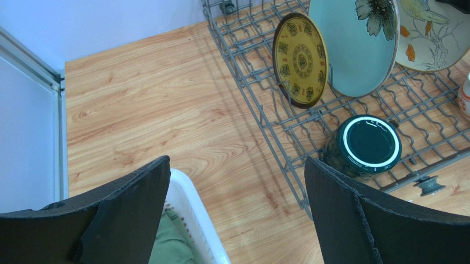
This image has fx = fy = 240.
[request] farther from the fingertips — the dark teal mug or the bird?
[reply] The bird.
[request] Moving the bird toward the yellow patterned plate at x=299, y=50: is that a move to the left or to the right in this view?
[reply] Left.
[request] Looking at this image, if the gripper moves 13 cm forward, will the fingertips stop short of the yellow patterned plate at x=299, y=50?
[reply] Yep.
